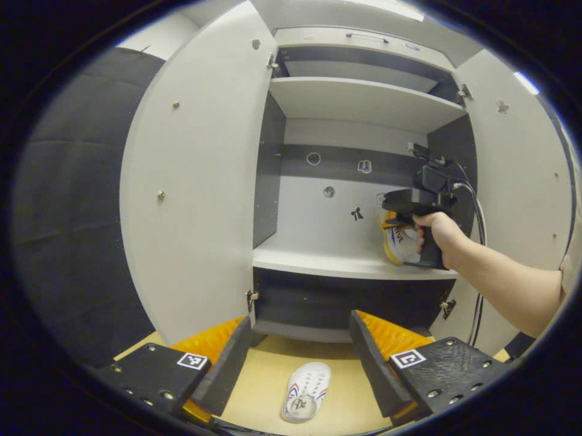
[request] From this vantage point, how far off is the shoe cabinet at (x=361, y=109)? I need it in inches. Digits only.
[reply] 17.2
[request] Looking at this photo, what's the depth of the spot at (x=385, y=126)? I need it in inches. Digits only.
[reply] 19.7
[request] If I'm looking through this camera, how far away is the spot at (x=205, y=338)? I need it in inches. Digits only.
[reply] 3.7
[request] How far is the shoe cabinet at (x=361, y=109) from the spot at (x=304, y=177)? I need it in inches. Digits only.
[reply] 11.5
[request] closest to cam between the spot at (x=379, y=147) and the spot at (x=234, y=123)?
[reply] spot at (x=234, y=123)
[request] Using depth, how far is the spot at (x=379, y=147) from the spot at (x=234, y=123)? I need it in inches. Digits only.
[reply] 17.9
[request] Tell me which of the spot at (x=304, y=177) and the spot at (x=266, y=184) is more distant from the lens.
[reply] spot at (x=304, y=177)
